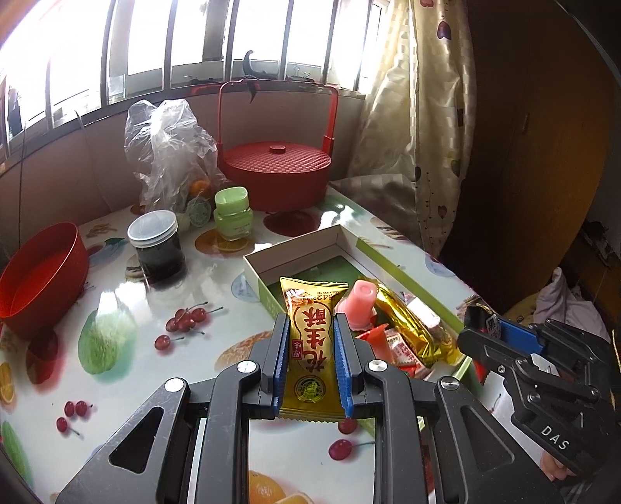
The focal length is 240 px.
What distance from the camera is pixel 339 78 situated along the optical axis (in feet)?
1.854

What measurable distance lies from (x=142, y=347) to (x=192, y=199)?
0.766 ft

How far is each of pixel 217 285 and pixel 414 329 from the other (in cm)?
22.5

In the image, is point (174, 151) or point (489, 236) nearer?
point (174, 151)

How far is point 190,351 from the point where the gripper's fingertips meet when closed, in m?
0.147

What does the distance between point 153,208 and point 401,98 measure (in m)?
0.725

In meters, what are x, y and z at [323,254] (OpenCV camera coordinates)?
(0.021, -0.008, 0.329)

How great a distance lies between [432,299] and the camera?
9.53 inches

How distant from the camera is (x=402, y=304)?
0.239 meters

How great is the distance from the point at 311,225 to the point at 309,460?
1.080ft

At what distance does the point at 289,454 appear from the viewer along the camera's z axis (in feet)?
0.473

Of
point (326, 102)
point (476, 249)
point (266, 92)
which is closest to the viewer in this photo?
point (266, 92)

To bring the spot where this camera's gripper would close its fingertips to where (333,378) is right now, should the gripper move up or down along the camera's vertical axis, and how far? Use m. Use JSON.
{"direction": "down", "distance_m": 0.020}

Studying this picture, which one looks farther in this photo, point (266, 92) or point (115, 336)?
point (266, 92)

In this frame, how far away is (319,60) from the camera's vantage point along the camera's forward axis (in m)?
0.489

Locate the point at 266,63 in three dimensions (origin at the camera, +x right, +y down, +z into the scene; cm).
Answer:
(-10.5, -49.9, 44.2)

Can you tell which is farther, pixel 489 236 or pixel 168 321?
pixel 489 236

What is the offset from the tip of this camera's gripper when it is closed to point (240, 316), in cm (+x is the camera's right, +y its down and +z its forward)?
(-7.2, 2.6, 11.2)

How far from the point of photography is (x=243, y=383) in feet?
0.238

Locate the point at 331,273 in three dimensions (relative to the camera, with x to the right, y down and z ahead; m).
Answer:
(0.030, 0.017, 0.304)

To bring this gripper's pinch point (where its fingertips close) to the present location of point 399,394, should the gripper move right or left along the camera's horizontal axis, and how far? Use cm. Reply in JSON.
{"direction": "right", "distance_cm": 2.9}

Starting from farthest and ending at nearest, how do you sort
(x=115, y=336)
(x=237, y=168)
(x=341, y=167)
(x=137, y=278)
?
(x=341, y=167) > (x=237, y=168) > (x=137, y=278) > (x=115, y=336)

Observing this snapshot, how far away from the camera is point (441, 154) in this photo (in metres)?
0.567

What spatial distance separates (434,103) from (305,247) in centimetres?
59.8

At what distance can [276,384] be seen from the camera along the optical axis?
0.243 feet

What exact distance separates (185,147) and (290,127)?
1.102 feet

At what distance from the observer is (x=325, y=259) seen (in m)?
0.324
